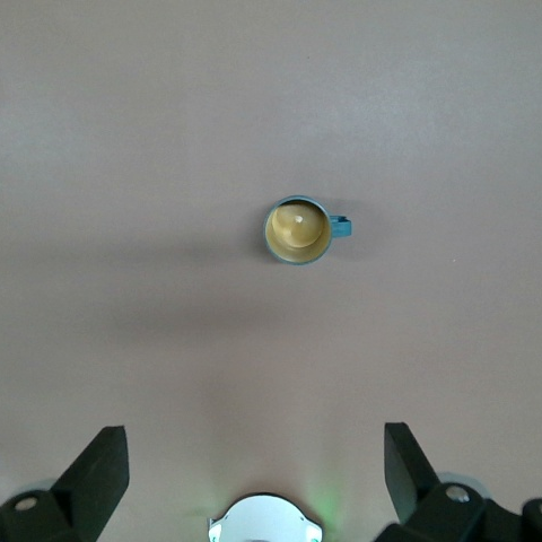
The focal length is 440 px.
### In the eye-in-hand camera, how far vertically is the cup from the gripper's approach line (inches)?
Around 2.6 inches up, I think.

